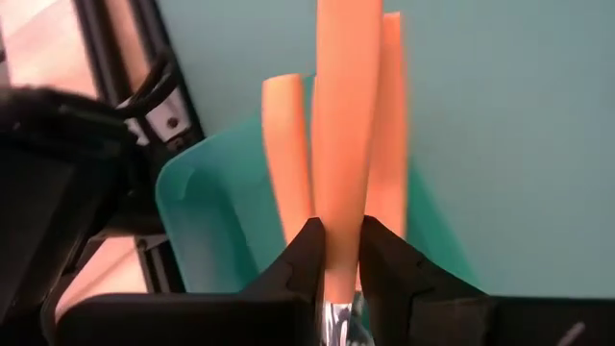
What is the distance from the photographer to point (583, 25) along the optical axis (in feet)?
0.603

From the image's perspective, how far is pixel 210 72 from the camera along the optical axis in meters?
0.256

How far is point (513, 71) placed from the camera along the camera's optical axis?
0.192 m

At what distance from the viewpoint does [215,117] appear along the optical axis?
0.820 feet

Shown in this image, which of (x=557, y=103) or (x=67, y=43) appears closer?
(x=557, y=103)

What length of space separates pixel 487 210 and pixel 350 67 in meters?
0.146

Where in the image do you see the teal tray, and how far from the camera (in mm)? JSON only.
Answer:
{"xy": [217, 216], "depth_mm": 220}

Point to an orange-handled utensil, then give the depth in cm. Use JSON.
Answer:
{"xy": [342, 135], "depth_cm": 9.8}

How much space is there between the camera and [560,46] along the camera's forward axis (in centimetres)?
18.6

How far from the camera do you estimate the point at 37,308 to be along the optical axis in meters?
0.119

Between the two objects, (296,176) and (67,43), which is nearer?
(296,176)

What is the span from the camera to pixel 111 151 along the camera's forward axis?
0.433ft

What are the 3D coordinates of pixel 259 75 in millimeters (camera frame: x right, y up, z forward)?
(-39, 79, 243)

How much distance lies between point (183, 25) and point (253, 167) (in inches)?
5.98

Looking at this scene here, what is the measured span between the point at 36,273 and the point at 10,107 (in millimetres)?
59

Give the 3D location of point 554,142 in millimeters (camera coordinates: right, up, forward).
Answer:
(144, 20, 182)

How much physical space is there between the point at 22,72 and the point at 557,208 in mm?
483

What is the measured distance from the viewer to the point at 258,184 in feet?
0.756

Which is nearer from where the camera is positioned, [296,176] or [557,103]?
[296,176]
